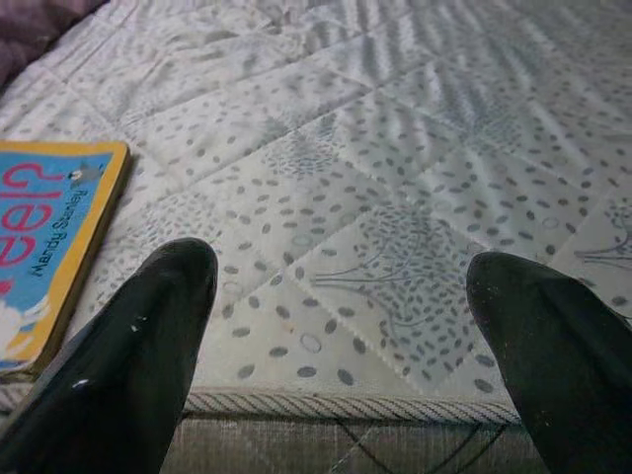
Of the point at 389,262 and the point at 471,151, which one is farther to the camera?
the point at 471,151

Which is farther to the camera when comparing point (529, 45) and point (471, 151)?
point (529, 45)

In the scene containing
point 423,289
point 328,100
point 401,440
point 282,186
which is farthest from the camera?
point 328,100

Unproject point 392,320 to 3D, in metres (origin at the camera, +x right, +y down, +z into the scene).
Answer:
(0.039, 0.043, 0.209)

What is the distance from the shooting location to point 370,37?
453 millimetres

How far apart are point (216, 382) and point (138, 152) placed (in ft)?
0.646

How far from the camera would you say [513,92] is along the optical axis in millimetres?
372

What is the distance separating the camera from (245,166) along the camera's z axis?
0.293 metres

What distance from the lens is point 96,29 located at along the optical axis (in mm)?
457

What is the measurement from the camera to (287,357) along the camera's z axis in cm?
19.5

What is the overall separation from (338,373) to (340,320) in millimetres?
28

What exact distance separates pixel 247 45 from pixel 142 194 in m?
0.243

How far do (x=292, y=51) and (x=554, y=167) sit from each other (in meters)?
0.278

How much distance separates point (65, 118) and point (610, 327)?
1.280 ft

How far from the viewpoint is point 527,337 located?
0.248ft

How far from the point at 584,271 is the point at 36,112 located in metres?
0.427

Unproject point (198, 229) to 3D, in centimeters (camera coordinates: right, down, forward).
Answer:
(-7.4, -0.5, 25.1)

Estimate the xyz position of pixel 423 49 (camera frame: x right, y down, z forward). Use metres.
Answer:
(0.113, -0.202, 0.430)

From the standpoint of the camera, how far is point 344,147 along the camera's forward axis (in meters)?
0.309

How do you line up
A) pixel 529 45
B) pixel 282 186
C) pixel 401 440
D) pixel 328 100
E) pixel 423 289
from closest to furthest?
pixel 401 440 → pixel 423 289 → pixel 282 186 → pixel 328 100 → pixel 529 45

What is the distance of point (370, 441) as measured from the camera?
17.7 centimetres

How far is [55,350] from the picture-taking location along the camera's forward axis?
19.8 centimetres

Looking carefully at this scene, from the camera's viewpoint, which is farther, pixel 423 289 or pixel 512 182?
pixel 512 182
